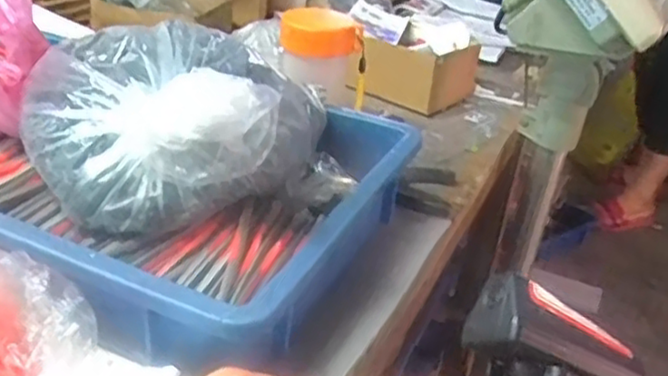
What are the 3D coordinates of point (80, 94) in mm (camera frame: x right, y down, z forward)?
(-160, -59, 448)

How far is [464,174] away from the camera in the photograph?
70.7 cm

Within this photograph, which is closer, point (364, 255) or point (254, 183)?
point (254, 183)

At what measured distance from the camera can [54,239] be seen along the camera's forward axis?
0.41m

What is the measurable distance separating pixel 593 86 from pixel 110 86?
19.56 inches

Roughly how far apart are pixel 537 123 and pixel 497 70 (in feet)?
1.03

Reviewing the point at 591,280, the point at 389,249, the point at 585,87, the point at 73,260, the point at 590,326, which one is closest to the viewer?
the point at 590,326

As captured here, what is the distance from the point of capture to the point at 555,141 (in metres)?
0.75

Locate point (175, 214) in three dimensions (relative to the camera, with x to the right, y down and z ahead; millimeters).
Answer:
(-97, 16, 433)

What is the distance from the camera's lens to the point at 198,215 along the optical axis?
44.2cm

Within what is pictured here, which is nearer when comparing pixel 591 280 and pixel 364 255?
pixel 364 255

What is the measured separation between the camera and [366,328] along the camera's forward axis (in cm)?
47.6

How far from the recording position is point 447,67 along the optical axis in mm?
858

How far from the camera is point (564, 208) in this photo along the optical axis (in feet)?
6.06

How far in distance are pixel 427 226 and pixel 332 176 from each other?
0.11 metres

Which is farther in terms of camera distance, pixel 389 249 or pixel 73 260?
pixel 389 249

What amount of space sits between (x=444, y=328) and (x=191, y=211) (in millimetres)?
944

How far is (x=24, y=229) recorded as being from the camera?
1.352ft

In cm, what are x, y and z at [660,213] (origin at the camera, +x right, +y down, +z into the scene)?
(94.7, 7.5, 200.9)

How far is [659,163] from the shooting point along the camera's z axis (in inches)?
82.76

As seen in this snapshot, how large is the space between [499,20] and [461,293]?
696mm

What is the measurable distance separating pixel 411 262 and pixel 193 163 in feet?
0.69

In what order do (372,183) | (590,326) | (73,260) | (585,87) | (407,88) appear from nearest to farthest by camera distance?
(590,326) < (73,260) < (372,183) < (585,87) < (407,88)
